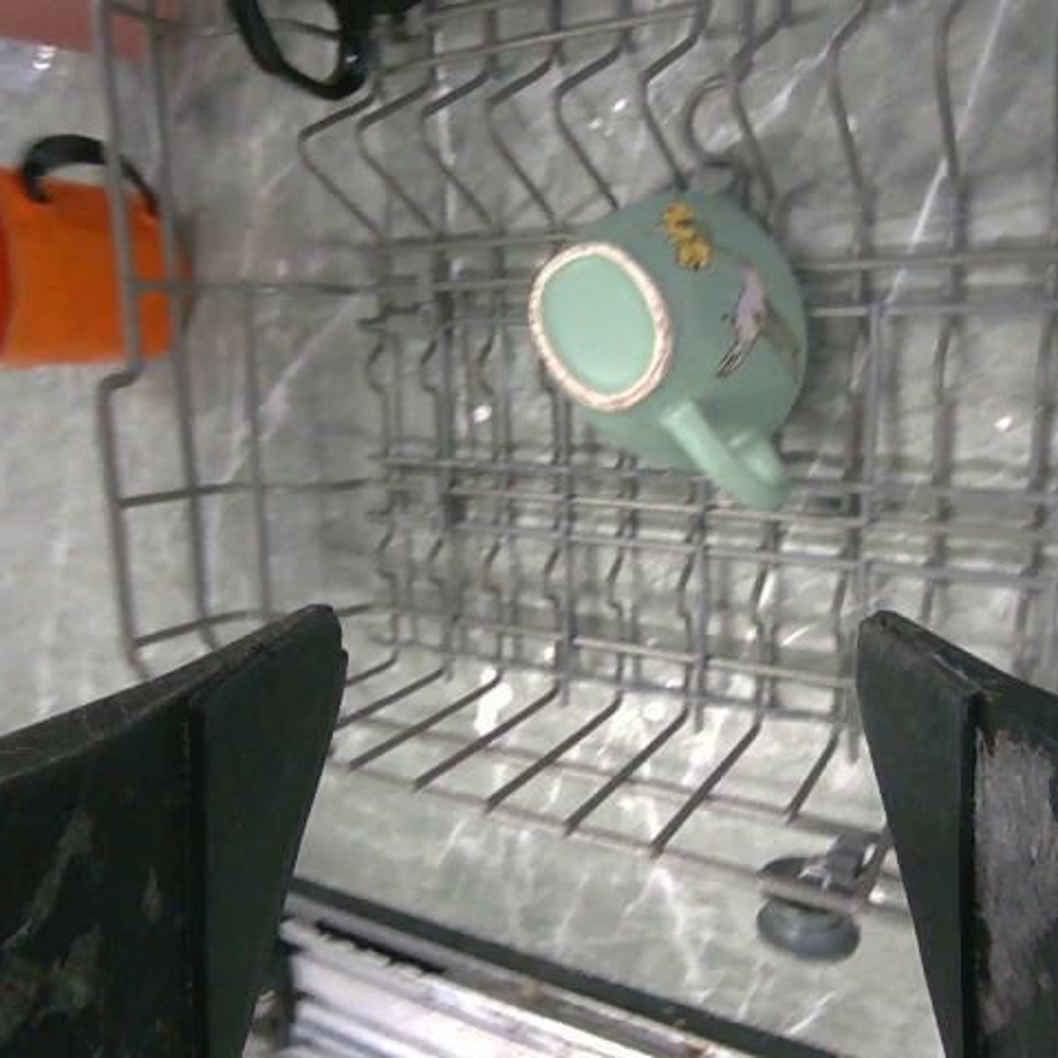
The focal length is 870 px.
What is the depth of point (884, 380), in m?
0.288
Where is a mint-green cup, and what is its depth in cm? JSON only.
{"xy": [666, 318], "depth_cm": 24.2}
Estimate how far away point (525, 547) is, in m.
0.365
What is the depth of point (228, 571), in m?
0.457
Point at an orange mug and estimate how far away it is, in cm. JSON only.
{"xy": [29, 298], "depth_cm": 35.9}
